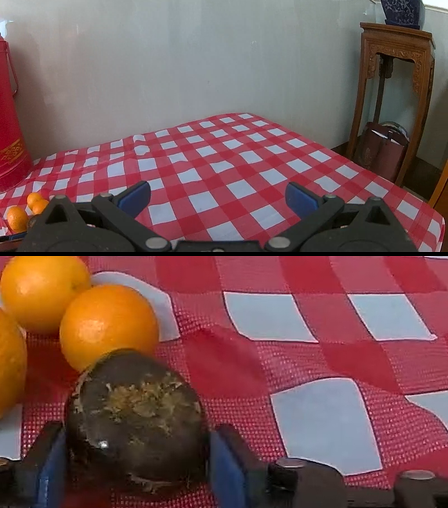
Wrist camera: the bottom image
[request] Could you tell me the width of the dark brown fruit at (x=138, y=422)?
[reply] Just about 3.5 cm.
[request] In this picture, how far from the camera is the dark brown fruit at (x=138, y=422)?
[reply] Depth: 13.4 cm.
